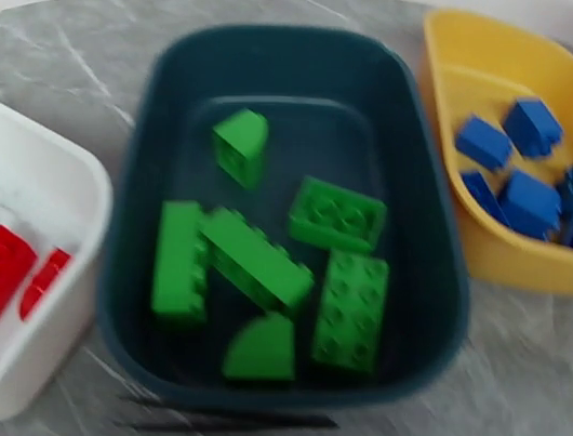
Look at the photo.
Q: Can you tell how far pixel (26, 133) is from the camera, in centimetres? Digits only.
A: 23.8
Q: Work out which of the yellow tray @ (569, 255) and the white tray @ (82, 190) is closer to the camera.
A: yellow tray
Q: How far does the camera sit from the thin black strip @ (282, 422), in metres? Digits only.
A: 0.212
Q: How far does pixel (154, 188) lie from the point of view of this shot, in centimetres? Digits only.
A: 25.5
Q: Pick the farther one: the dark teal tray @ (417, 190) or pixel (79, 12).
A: pixel (79, 12)
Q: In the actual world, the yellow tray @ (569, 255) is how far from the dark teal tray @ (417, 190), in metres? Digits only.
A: 0.093
